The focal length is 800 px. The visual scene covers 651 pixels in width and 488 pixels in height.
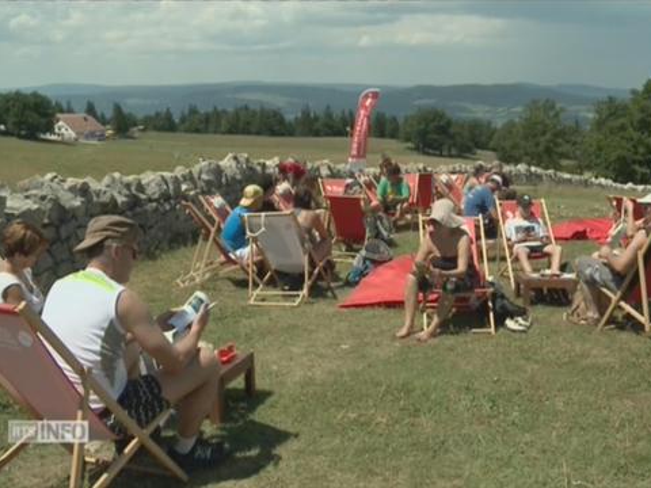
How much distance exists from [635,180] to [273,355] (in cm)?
5257

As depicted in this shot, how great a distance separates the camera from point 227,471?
3.95 m

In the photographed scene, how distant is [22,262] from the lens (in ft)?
13.8

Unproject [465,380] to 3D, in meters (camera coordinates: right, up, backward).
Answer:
(0.91, -0.88, -5.15)

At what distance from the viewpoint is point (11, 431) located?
12.8 ft

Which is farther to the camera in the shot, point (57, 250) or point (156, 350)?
point (57, 250)

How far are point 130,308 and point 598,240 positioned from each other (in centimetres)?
830

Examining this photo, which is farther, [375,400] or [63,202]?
[63,202]

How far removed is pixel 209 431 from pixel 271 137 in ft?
228

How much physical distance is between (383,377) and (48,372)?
2.59 meters

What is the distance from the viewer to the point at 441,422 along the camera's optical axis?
4488 mm

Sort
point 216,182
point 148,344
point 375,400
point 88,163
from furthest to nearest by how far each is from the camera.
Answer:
point 88,163, point 216,182, point 375,400, point 148,344

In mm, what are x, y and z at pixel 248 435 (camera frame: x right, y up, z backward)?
(-415, -1042, -4390)

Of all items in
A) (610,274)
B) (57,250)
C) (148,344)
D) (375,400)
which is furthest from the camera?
(57,250)

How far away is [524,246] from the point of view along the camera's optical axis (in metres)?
7.93

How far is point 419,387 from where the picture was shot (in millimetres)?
5016

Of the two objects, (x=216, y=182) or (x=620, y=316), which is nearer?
(x=620, y=316)

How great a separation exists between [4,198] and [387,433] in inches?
181

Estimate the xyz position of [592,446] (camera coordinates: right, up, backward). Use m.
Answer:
(1.37, -1.05, -4.08)

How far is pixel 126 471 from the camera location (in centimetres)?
392

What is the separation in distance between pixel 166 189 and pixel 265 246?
10.6ft

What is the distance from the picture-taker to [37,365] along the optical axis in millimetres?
3116

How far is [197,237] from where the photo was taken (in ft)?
35.4
